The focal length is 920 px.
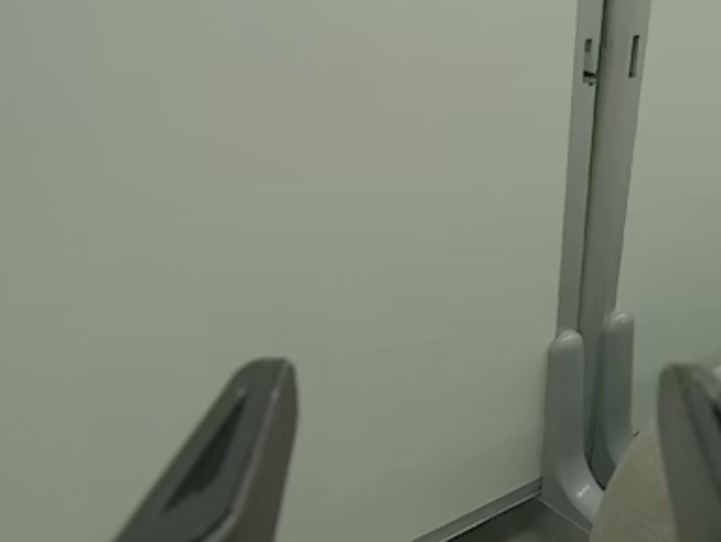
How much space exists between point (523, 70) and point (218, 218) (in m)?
0.276

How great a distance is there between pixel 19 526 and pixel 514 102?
473mm

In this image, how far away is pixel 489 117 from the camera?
718mm

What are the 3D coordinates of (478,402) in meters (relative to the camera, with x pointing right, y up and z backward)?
(0.110, -0.118, -0.813)

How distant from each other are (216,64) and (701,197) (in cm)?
53.6

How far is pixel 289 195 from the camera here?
2.098ft

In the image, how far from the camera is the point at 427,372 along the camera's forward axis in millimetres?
767

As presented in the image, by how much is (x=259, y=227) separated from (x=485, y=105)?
0.209 meters

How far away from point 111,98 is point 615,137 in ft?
1.474

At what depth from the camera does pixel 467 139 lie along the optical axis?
0.712 meters

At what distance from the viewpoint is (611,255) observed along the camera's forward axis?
849 millimetres

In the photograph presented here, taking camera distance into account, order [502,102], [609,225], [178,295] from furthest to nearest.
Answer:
[609,225]
[502,102]
[178,295]

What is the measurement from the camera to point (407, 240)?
28.00 inches

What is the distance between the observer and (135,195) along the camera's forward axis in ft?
1.902

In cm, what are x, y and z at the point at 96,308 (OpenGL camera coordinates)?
(-16.3, -2.4, -58.8)

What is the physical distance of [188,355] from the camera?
63.5 centimetres

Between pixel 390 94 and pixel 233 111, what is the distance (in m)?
0.121

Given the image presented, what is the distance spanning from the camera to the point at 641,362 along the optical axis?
0.924 meters

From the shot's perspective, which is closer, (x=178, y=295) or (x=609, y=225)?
(x=178, y=295)

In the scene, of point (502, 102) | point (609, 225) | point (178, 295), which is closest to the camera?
point (178, 295)

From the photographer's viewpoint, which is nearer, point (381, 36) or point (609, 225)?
point (381, 36)

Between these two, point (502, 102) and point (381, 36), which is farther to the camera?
point (502, 102)

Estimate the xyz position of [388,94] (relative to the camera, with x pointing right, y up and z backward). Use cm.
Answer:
(2.3, 12.5, -66.0)
